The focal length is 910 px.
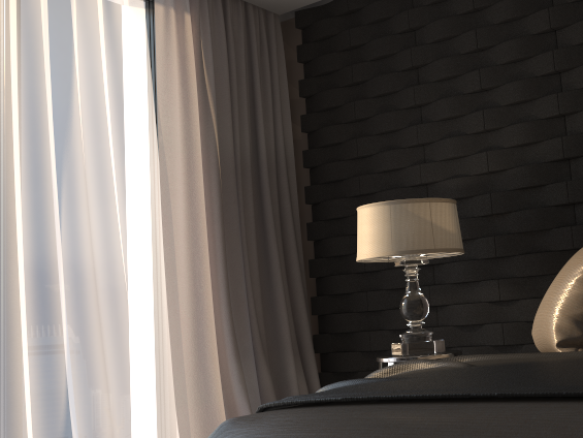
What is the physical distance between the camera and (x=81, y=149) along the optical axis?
13.0 ft

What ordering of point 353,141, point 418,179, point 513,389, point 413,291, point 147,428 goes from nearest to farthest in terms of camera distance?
point 513,389 < point 413,291 < point 147,428 < point 418,179 < point 353,141

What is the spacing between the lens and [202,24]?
4.65 meters

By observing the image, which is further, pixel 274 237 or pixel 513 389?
pixel 274 237

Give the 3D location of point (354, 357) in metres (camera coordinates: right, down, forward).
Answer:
(0.33, 0.71, 4.73)

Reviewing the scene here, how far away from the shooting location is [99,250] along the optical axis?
13.3 feet

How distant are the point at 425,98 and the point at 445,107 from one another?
142mm

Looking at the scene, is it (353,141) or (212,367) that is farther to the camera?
(353,141)

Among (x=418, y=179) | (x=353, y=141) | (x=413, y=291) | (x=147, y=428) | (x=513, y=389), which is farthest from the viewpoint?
(x=353, y=141)

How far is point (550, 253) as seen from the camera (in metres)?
3.92

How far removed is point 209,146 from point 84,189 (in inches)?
30.4

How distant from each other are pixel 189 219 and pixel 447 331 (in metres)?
1.33

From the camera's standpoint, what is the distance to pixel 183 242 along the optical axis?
14.4 ft

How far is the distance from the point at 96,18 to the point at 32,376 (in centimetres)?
153

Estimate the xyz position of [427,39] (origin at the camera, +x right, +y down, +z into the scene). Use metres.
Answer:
(0.68, -0.90, 4.46)

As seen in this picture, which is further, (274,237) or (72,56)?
(274,237)

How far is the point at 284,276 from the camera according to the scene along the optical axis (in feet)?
16.0

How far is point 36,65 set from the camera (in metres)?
3.82

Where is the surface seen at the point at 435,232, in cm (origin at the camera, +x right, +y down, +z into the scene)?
(59, 6, 368)

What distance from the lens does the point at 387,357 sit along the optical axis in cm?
374

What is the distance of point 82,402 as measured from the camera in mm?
3907

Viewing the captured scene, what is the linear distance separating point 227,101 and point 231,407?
1.50m

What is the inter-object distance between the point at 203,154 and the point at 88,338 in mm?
1081
